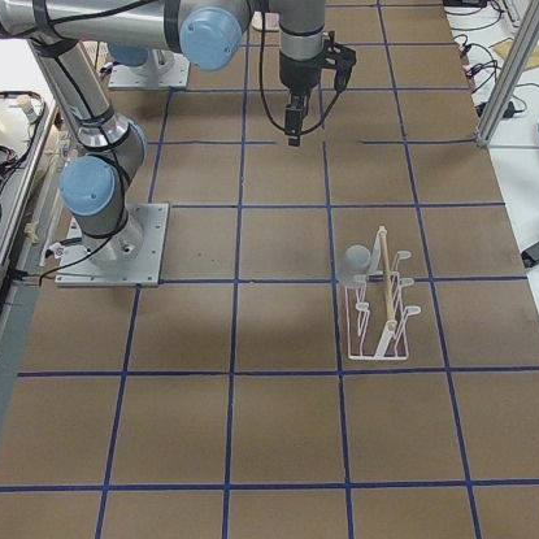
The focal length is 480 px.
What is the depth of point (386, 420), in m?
1.01
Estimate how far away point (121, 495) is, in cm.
93.8
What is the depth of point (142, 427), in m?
1.00
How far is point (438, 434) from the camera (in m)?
0.99
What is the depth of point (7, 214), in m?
2.13
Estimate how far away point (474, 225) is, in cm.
125.9
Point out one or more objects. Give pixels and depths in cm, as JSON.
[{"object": "white wire cup rack", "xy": [376, 316], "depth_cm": 112.7}, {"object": "aluminium frame post", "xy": [531, 25], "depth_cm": 110.3}, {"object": "black power adapter", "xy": [537, 252], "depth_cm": 127.7}]
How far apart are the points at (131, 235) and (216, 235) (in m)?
0.21
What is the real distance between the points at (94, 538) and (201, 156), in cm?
100.5
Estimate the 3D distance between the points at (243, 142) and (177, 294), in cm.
53.8
